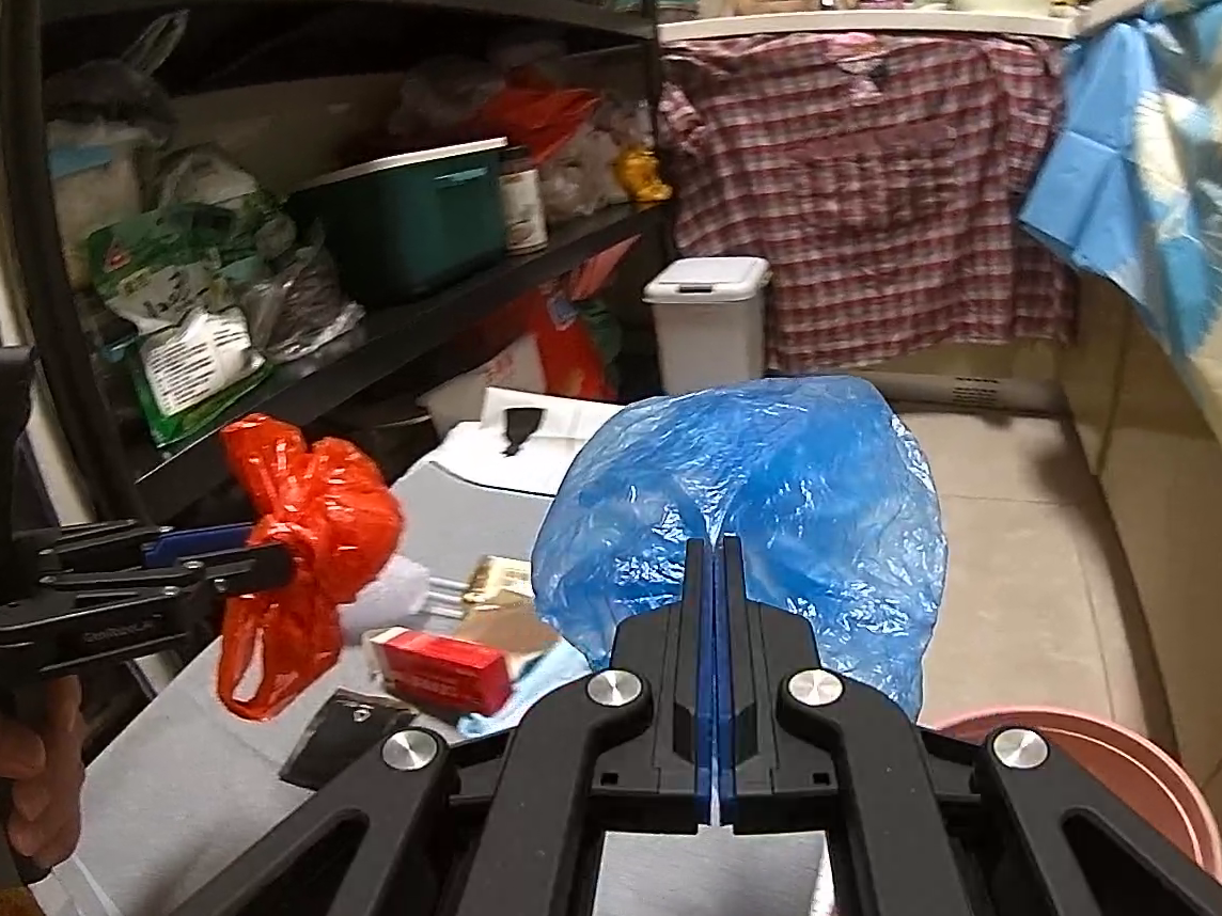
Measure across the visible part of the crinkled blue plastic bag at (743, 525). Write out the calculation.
Real size: about 9.7 cm
Edges: (557, 497), (945, 556)
Size in pixels = sqrt((945 - 557)^2 + (556 - 497)^2) = 392 px
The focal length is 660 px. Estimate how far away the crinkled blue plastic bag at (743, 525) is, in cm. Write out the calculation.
Depth = focal length * real size / size in pixels = 660 * 9.7 / 392 = 16.3 cm
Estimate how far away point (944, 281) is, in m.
1.20
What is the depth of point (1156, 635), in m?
0.59
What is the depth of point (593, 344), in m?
1.19
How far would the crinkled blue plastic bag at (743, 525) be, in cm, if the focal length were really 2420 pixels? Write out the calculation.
Depth = focal length * real size / size in pixels = 2420 * 9.7 / 392 = 59.9 cm
